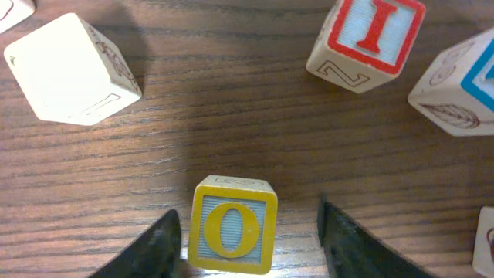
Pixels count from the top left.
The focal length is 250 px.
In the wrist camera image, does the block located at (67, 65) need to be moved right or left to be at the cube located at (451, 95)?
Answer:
right
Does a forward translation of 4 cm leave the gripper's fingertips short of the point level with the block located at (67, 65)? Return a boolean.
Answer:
false
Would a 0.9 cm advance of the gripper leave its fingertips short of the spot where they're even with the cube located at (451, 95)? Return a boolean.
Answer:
true
